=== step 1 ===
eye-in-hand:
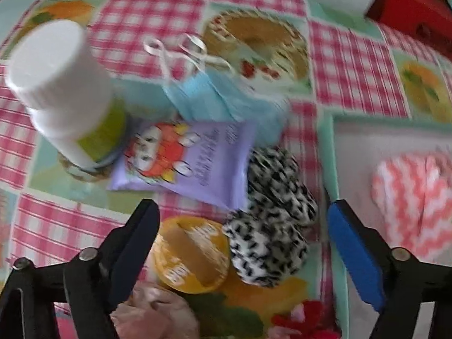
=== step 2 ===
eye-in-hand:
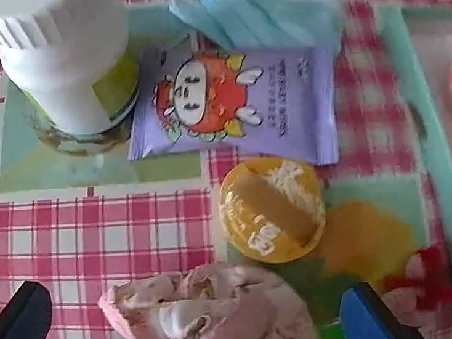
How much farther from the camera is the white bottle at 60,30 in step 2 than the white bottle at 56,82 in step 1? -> 2.2 cm.
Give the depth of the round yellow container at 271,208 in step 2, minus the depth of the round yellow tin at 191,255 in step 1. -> 3.0 cm.
